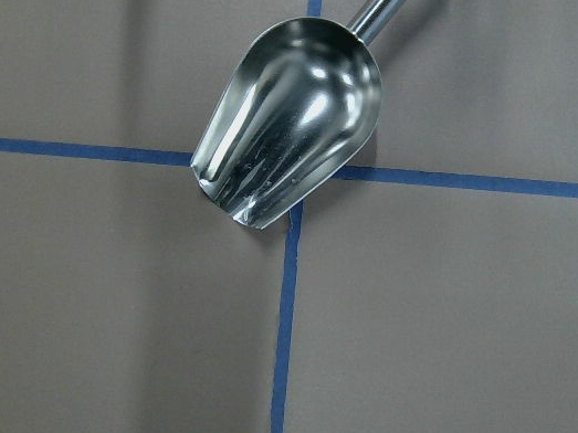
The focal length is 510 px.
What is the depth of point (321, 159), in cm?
34.4
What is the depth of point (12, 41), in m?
0.384
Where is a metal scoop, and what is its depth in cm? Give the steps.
Location: (290, 136)
Opposite edges: (258, 37), (379, 101)
Span in the image = √((379 − 258)² + (101 − 37)²) = 137 px
Physical span ≈ 8.8 cm
Distance = focal length × physical span ÷ span in the image = 510 × 8.8 ÷ 137 = 32.8 cm
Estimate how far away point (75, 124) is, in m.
0.380
